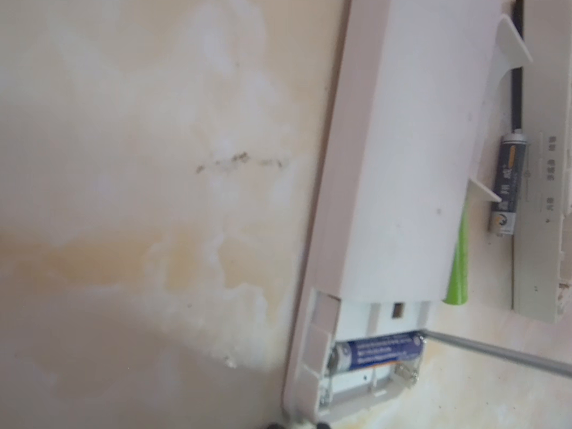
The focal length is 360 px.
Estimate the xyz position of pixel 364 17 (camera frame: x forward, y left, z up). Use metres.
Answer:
(0.087, -0.018, 0.043)

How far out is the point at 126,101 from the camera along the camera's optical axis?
0.211ft

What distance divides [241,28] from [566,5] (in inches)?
5.55

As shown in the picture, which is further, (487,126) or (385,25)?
(487,126)

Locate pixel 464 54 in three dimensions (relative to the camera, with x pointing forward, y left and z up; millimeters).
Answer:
(101, -49, 41)

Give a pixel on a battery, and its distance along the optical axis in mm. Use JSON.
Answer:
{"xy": [374, 352], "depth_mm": 98}

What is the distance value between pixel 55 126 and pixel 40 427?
47 mm

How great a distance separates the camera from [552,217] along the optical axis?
170 millimetres

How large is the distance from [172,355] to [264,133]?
0.049m

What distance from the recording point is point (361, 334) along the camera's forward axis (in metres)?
0.090

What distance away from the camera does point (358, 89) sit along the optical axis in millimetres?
86

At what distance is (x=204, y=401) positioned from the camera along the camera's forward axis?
80 mm

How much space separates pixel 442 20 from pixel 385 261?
0.193ft

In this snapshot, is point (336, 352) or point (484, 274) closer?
point (336, 352)

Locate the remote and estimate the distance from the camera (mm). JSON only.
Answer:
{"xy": [396, 139], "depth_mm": 88}

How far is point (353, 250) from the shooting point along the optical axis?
0.084m

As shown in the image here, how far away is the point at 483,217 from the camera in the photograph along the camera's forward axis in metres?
0.164

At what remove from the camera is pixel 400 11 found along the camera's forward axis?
3.34 inches

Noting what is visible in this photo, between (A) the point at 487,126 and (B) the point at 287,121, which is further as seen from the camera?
(A) the point at 487,126
